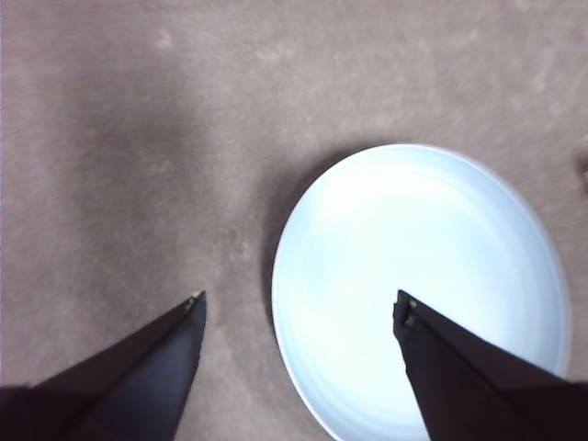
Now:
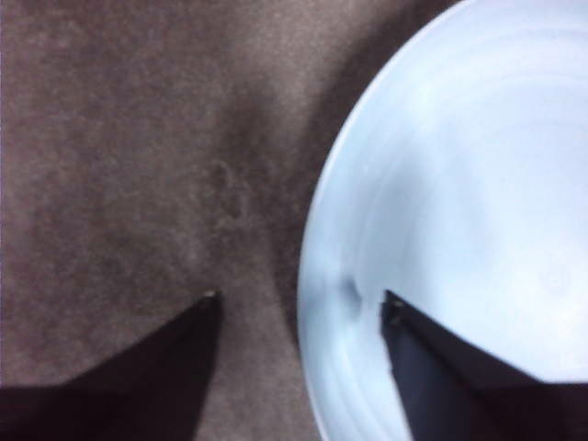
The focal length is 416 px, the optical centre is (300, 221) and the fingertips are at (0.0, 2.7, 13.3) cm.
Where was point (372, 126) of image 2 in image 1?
[308, 209]
